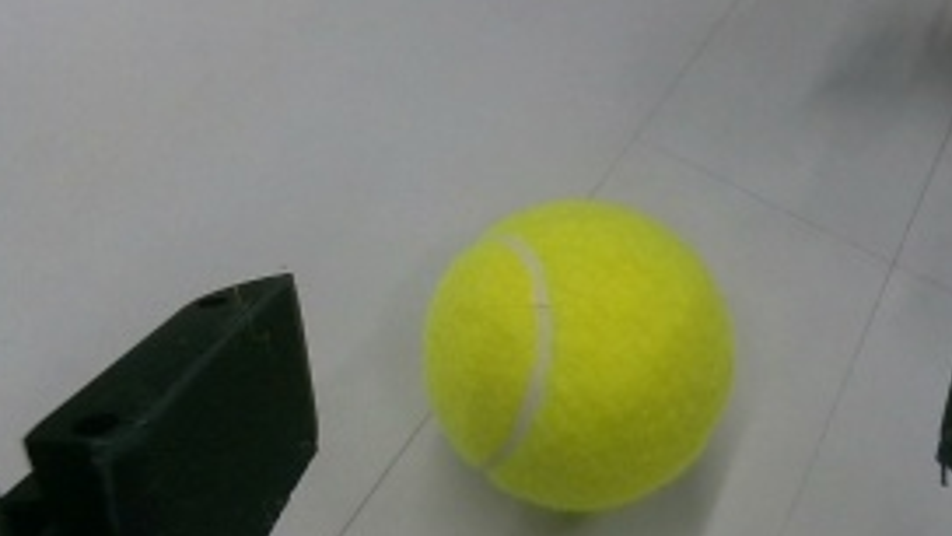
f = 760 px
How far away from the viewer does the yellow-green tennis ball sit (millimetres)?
roughly 139 mm
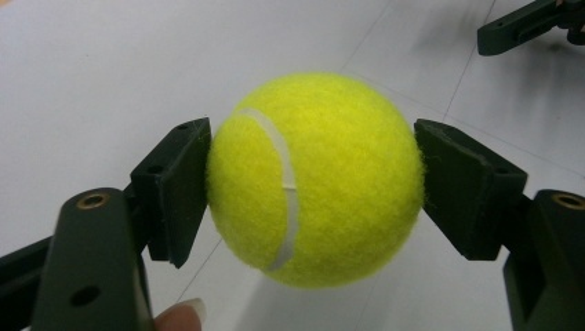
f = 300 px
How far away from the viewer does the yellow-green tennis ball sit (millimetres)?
roughly 80 mm
